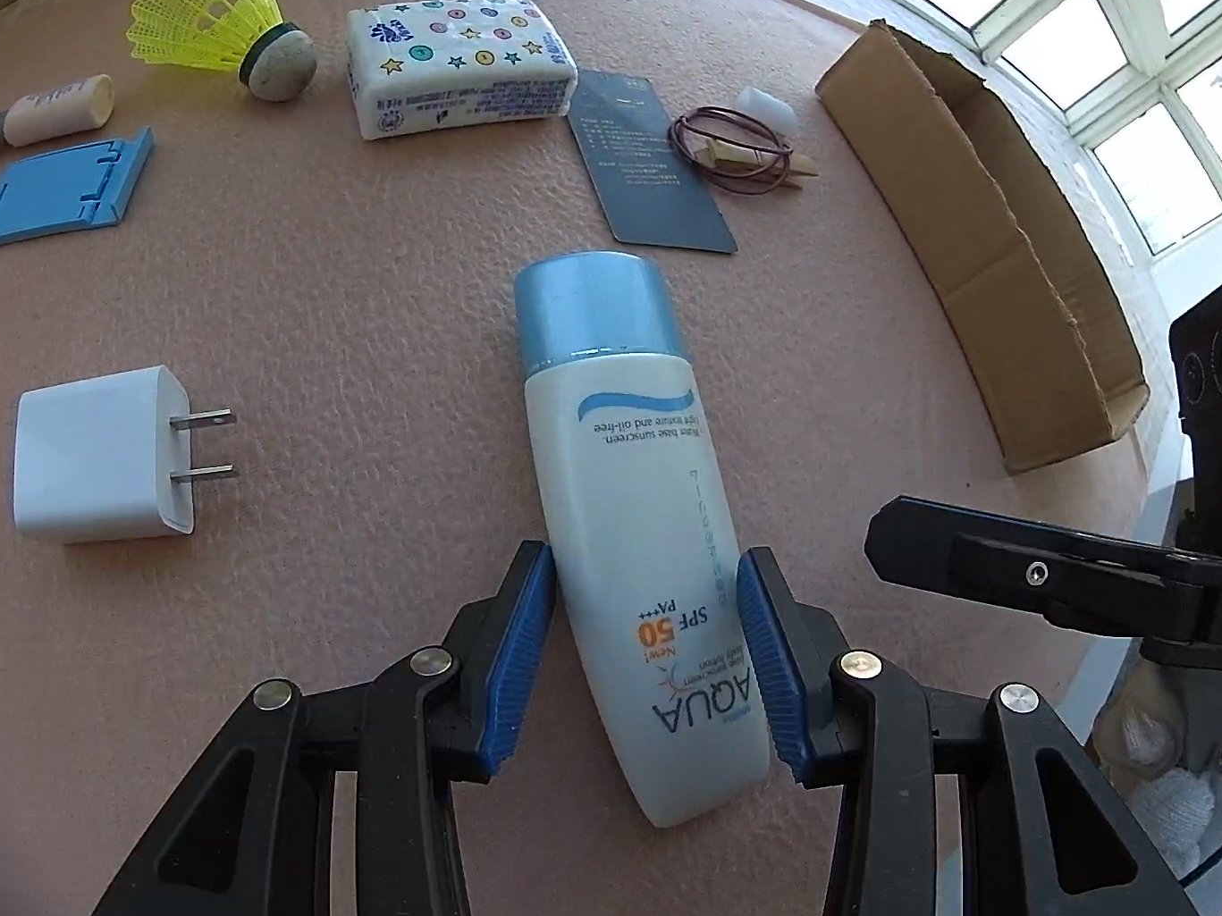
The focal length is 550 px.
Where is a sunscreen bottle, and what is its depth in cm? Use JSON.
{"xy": [636, 518], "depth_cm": 11.4}
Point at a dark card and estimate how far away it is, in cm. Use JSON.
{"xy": [649, 170], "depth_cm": 19.4}
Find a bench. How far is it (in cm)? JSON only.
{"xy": [358, 304], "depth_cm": 13.1}
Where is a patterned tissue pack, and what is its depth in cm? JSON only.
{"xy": [457, 67], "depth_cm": 13.9}
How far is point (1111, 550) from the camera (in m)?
0.079
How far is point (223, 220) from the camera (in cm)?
11.9
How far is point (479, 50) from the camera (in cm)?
14.4
